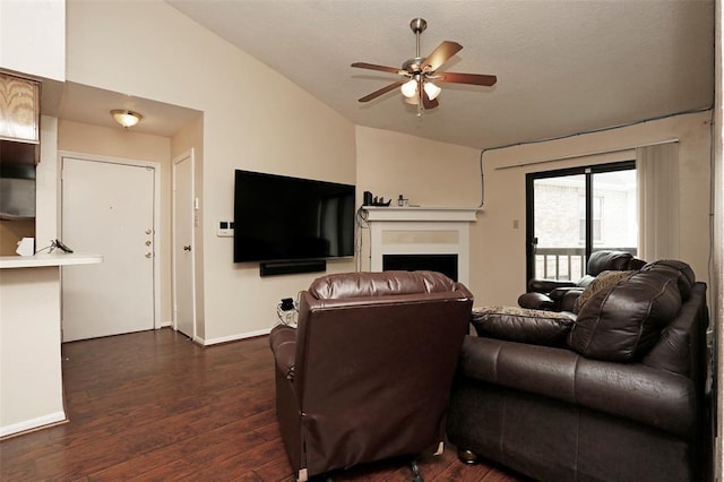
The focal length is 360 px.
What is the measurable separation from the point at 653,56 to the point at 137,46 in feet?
14.7

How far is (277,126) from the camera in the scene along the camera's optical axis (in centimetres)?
420

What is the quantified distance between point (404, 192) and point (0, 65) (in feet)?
14.2

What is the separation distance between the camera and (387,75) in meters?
3.73

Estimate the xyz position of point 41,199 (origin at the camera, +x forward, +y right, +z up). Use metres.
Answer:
(2.72, -2.43, 0.31)

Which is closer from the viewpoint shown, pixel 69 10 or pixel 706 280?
pixel 69 10

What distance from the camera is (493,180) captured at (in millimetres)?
5590

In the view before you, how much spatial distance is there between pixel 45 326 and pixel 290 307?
2408 millimetres

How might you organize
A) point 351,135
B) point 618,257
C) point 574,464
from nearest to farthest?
point 574,464 → point 618,257 → point 351,135

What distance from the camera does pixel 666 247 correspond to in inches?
155

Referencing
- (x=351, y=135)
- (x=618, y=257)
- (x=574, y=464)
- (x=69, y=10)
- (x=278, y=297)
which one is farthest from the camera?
(x=351, y=135)

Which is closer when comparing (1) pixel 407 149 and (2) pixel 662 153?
(2) pixel 662 153

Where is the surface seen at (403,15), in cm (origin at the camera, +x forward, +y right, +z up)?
(290, 33, 182)

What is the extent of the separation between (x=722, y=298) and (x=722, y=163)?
12.6 inches

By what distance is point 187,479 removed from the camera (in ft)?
5.50

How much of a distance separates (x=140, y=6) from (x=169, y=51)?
0.39 meters

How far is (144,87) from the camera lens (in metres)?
3.27

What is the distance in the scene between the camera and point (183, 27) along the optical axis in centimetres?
349

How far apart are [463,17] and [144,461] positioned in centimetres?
355

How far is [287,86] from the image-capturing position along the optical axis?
169 inches

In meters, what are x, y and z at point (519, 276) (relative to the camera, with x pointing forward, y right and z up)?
(5.32, 2.33, -0.53)

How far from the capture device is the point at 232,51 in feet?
12.5

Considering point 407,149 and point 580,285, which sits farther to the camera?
point 407,149
